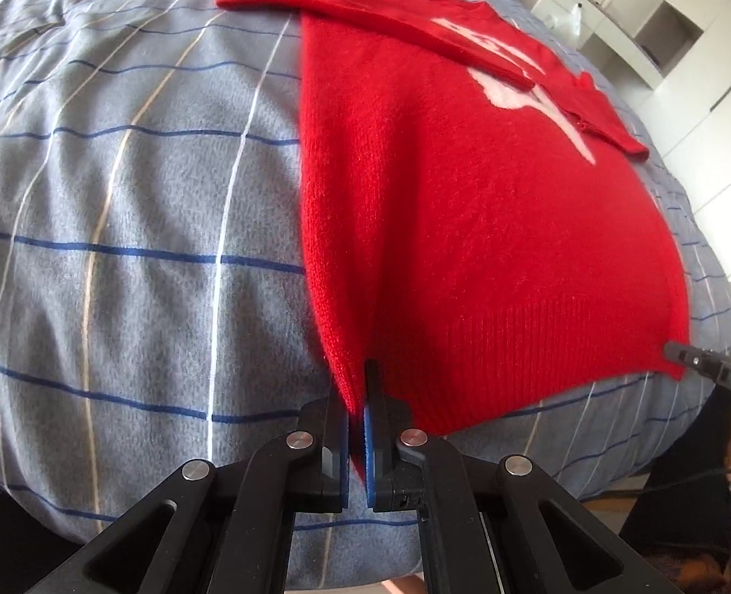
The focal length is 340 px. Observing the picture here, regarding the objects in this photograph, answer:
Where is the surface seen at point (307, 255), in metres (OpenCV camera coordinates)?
(-0.018, -0.013, 0.102)

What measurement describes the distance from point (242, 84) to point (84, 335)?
124 mm

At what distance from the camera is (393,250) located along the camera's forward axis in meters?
0.118

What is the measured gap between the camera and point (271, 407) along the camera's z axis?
0.340 ft

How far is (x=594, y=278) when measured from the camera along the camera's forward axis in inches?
5.86

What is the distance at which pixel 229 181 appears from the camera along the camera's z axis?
10.5 centimetres

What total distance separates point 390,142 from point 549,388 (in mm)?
132

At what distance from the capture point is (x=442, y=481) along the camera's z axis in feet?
0.207

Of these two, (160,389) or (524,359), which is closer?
(160,389)

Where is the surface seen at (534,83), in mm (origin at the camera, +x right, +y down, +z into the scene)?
(140, -171, 206)

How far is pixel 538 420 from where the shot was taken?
0.142 m

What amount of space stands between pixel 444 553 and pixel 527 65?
389mm

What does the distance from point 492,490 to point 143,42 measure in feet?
0.843

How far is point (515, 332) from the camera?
0.418 ft

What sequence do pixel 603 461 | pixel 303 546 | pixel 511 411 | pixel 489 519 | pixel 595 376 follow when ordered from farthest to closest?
pixel 603 461, pixel 595 376, pixel 511 411, pixel 303 546, pixel 489 519

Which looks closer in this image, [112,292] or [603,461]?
[112,292]

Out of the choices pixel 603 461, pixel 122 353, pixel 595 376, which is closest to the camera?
pixel 122 353

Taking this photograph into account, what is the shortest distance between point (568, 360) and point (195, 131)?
0.640ft

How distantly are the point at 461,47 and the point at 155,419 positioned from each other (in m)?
0.282

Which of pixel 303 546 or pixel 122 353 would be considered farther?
pixel 303 546

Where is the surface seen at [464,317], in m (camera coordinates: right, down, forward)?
(0.037, 0.008, 0.123)

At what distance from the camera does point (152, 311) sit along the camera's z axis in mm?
91

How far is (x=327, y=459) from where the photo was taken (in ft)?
0.243
